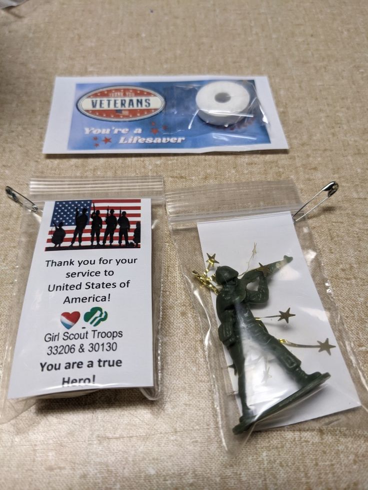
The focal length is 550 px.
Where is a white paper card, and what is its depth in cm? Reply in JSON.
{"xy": [281, 299], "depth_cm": 17.1}
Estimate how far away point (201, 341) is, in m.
0.169
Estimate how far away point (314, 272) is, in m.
0.179
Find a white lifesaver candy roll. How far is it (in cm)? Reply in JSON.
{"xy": [222, 103], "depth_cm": 21.2}
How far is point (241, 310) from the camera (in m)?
0.164
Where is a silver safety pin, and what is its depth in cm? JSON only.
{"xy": [325, 189], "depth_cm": 19.0}
